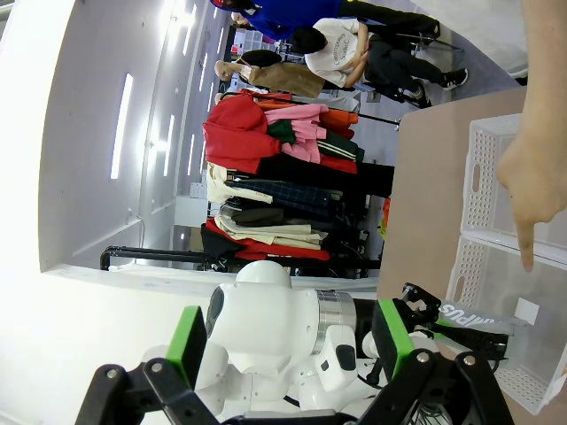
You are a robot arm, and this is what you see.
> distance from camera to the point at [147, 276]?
Depth: 80.3 in.
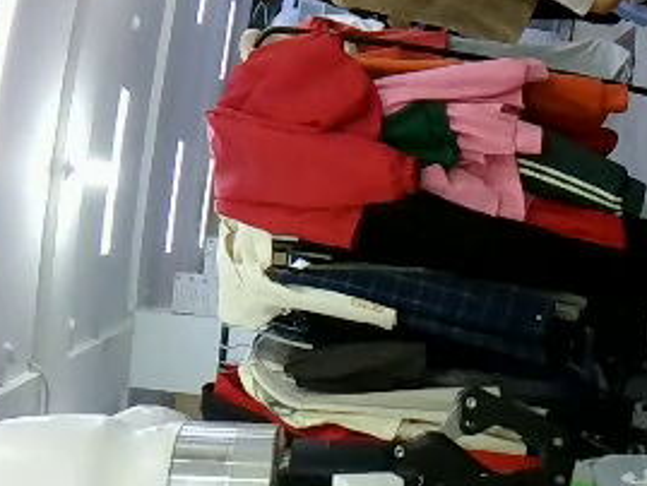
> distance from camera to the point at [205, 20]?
Depth: 243.7 in.
